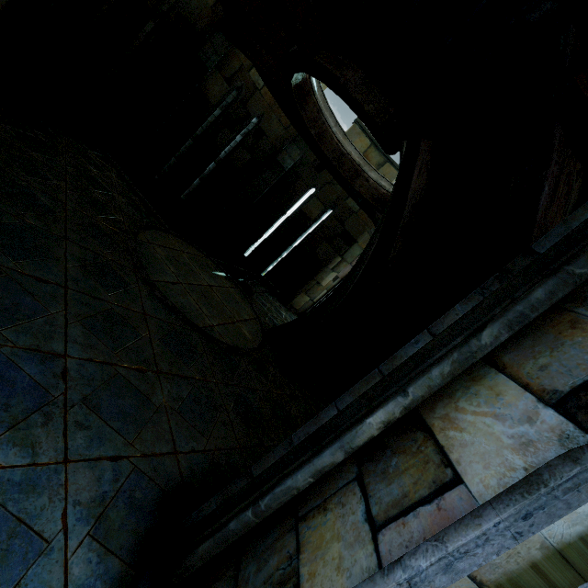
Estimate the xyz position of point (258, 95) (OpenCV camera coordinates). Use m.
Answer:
(-0.99, -5.58, 8.24)

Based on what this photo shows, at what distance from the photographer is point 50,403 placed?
224 cm

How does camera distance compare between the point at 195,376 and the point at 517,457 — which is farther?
the point at 195,376

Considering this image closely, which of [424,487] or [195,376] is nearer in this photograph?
[424,487]

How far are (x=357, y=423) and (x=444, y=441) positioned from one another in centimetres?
48

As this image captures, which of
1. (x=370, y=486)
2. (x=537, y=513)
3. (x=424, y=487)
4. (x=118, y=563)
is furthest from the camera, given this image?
(x=118, y=563)

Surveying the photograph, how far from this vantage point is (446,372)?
5.12ft

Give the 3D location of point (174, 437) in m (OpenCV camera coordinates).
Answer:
(-1.18, 1.42, 2.90)

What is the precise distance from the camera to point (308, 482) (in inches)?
68.2

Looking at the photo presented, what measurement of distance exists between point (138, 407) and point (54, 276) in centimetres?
170

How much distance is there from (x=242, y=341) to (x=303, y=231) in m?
5.54

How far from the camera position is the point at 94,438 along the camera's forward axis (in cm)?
230

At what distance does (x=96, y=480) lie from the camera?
83.4 inches

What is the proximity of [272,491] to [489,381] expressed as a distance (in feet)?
4.52

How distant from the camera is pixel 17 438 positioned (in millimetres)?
1933

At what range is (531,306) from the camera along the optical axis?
1.48 m

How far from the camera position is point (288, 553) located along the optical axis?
150cm

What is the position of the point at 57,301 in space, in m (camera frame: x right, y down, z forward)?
(-2.37, 0.08, 2.95)

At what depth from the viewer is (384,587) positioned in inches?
40.5

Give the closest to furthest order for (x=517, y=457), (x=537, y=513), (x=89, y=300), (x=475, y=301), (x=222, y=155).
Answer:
(x=537, y=513)
(x=517, y=457)
(x=475, y=301)
(x=89, y=300)
(x=222, y=155)

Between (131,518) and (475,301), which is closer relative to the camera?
(475,301)

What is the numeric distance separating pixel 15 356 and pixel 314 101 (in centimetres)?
651

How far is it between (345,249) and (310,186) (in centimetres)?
241
